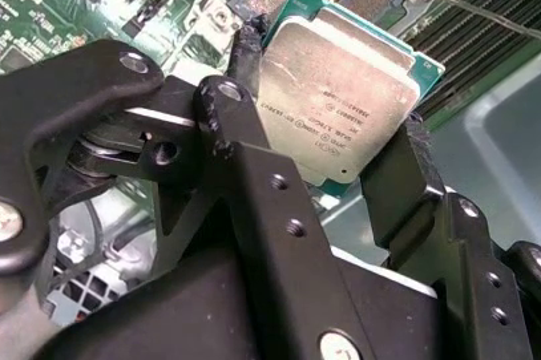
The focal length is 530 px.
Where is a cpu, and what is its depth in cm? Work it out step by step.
Pixel: (342, 97)
Endpoints: (261, 56), (392, 134)
Apparent span = √((392 − 261)² + (134 − 56)²) = 152 px
Actual span ≈ 4.1 cm
Depth = focal length × actual span ÷ apparent span = 530 × 4.1 ÷ 152 = 14.3 cm
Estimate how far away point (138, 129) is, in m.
0.107
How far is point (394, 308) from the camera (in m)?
0.084
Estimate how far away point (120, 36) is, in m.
0.237
